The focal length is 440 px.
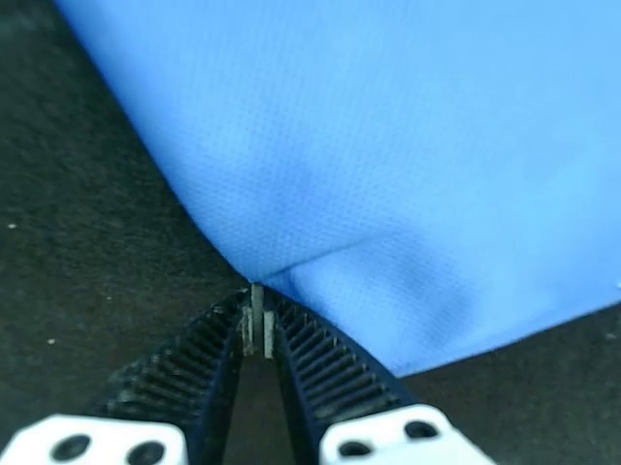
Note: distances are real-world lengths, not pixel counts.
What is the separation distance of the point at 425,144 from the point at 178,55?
0.214 feet

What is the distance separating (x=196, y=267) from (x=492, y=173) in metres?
0.091

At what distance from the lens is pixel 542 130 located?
0.381ft

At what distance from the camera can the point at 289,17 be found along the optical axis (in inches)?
4.01

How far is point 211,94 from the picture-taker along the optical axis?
0.346 feet

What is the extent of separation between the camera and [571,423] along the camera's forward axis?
16.1 cm

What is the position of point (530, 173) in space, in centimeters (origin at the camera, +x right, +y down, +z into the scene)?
(6.3, -1.4, 12.1)

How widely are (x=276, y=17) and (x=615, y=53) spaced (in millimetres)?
84

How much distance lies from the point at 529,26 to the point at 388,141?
4.2 cm

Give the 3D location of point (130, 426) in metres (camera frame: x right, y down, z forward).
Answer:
(-0.027, 0.033, 0.072)

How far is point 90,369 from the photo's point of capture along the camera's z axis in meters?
0.157

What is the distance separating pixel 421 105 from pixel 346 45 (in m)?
0.024

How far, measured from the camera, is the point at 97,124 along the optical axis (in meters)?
0.123

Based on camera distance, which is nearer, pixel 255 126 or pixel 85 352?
pixel 255 126

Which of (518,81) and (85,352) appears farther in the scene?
(85,352)

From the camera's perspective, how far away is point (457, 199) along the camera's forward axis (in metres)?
0.122

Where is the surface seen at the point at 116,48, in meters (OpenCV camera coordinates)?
(-0.042, -0.041, 0.102)

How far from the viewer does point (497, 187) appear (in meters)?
0.122

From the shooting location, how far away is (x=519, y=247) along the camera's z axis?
0.128 metres

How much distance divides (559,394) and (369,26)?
0.140 m
